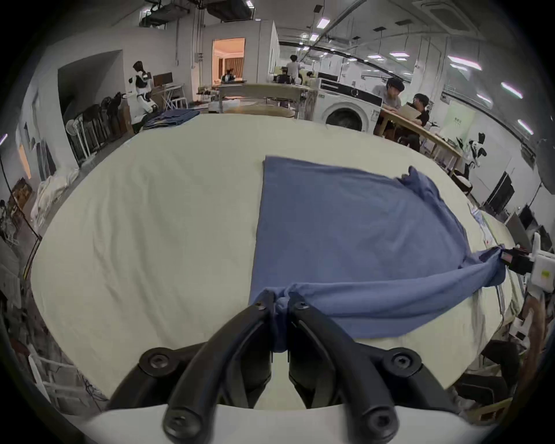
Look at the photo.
Of the spot at (374, 108) and the spot at (201, 265), nearest the camera position is the spot at (201, 265).
The estimated depth of the spot at (417, 186) from the camera is thirty-eight centimetres.
The spot at (232, 286) is at a depth of nineteen centimetres.
In this image, the depth of the spot at (400, 275) is roughly twenty-two centimetres.
